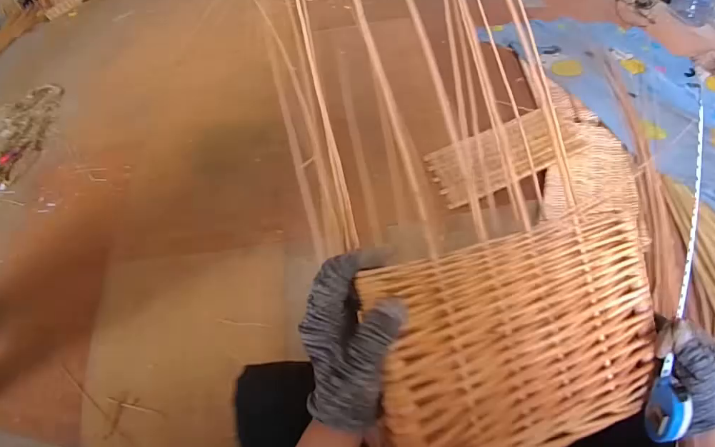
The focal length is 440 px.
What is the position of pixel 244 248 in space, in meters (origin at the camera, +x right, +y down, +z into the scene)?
(-0.299, 0.071, 1.140)

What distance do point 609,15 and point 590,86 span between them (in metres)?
0.787

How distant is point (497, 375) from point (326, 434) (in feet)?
0.440

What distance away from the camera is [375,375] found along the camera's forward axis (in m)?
0.283

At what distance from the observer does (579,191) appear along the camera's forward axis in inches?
40.05

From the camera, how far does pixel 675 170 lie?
0.960 meters

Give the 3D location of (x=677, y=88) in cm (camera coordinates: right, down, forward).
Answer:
(106.4, -41.3, 112.2)

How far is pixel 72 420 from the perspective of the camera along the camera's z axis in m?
0.845

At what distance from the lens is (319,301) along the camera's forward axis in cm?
30.7

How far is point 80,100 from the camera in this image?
1.703m

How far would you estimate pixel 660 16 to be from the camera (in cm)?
151.6

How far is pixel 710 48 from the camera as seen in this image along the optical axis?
1.282 meters

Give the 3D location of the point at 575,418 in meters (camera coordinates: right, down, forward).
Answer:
(0.177, 0.168, 0.307)

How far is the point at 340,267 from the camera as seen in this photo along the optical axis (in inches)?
12.32
